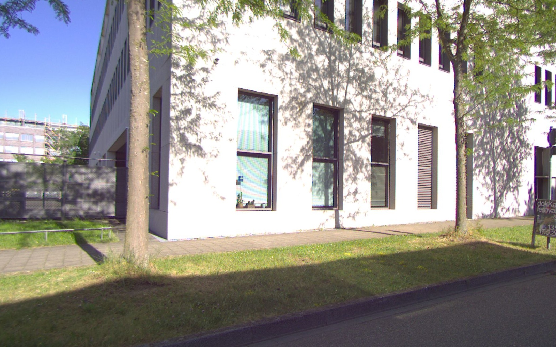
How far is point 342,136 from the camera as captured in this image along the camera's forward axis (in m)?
13.1

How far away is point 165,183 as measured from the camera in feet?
31.6

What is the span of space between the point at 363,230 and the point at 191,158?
5820 millimetres

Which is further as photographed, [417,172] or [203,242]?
[417,172]

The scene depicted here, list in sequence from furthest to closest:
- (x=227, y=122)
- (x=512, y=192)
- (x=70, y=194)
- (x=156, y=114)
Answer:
1. (x=512, y=192)
2. (x=70, y=194)
3. (x=156, y=114)
4. (x=227, y=122)

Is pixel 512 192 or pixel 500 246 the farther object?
pixel 512 192

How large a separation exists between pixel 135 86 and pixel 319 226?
852 centimetres

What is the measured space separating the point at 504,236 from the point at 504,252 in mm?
2772

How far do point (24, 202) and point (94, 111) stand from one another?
33765 mm

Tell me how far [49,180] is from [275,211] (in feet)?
29.9

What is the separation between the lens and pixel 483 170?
60.5 ft

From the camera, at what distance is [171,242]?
8001 millimetres

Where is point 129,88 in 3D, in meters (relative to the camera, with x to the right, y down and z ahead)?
(-2.13, -1.16, 4.84)

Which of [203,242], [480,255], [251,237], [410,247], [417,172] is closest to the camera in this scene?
[480,255]

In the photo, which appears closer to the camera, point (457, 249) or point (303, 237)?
point (457, 249)

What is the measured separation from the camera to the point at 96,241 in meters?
8.03

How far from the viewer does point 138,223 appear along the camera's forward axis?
15.6 ft

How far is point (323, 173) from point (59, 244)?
9023 millimetres

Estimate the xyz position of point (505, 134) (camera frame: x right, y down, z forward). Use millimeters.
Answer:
(13241, -2153, 19799)

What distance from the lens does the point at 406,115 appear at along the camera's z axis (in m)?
15.1

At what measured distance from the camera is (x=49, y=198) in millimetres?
13010

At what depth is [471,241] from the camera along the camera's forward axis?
8.49 m

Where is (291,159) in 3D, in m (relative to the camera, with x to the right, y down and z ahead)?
(0.47, -0.47, 11.78)
